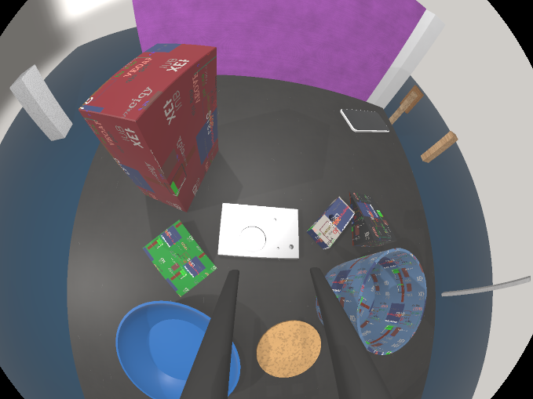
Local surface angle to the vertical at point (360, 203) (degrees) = 61
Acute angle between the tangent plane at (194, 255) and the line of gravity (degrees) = 78
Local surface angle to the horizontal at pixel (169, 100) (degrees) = 90
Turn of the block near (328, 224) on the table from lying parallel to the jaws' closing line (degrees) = 43
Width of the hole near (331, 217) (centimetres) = 1.2
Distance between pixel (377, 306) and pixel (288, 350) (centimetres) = 16.5
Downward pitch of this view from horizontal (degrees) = 65
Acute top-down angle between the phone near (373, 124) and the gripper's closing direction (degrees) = 15
